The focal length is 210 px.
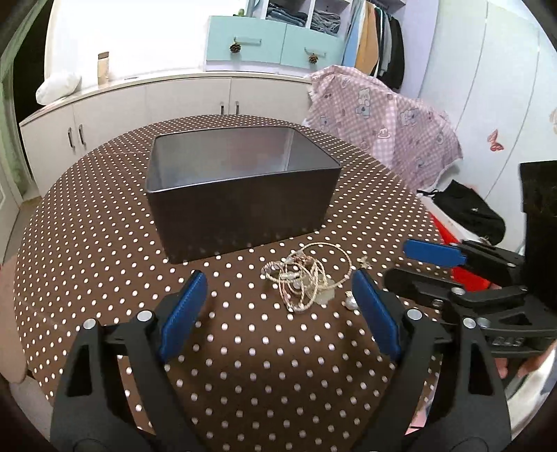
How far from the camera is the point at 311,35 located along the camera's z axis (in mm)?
809

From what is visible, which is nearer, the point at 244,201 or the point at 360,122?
the point at 244,201

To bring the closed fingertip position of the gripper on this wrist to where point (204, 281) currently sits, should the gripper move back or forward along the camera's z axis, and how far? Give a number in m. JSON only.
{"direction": "back", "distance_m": 0.024}

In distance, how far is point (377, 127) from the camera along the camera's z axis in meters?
0.724

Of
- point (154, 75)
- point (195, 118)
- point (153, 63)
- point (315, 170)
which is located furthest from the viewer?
point (153, 63)

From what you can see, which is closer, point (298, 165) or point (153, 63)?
point (298, 165)

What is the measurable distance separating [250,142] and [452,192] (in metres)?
1.316

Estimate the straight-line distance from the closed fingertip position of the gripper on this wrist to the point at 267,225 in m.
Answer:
0.043

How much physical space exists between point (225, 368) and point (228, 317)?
0.114 feet

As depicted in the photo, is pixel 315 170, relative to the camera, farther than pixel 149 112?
No

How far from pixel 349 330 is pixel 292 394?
60mm

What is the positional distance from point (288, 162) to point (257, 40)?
927 millimetres

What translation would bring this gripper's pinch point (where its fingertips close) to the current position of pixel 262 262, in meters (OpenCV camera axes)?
(-0.013, 0.002, 0.033)

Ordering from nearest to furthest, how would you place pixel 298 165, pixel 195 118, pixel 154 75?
pixel 298 165 → pixel 195 118 → pixel 154 75

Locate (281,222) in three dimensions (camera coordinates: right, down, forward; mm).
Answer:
(1, 5, 167)

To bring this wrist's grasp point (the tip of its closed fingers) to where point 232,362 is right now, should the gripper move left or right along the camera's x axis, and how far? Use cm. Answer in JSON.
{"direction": "left", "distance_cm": 2.8}

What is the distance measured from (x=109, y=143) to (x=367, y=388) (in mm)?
476

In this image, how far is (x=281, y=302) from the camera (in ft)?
0.457

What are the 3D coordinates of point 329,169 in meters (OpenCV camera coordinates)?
(0.037, -0.033, 0.153)

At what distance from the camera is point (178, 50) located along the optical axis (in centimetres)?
87.6

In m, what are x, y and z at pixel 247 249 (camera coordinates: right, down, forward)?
(-0.026, 0.027, 0.171)

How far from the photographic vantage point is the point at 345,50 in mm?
898

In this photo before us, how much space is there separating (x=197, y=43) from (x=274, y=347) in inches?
56.15

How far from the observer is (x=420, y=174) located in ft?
3.005

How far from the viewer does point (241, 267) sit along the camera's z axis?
6.15 inches

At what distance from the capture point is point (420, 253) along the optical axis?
0.156 m

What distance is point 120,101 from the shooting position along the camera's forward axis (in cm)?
61.5
